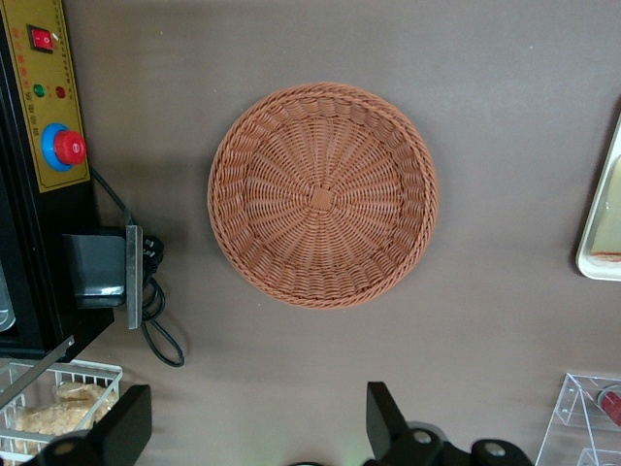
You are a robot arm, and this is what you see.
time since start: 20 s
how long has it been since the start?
20 s
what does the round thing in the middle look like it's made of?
it looks like it's made of woven wicker.
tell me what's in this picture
a round reddish-brown wicker basket sits on a grey surface, with a black and yellow machine with a red button on the left, a white wire basket holding something in a clear bag at the lower left, a clear container at the lower right, and part of a white tray at the right edge.
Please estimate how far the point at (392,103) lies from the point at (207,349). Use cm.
Around 47.9 centimeters.
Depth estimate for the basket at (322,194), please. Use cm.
It's 51.9 centimeters away.
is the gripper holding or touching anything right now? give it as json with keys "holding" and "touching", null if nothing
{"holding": null, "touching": null}
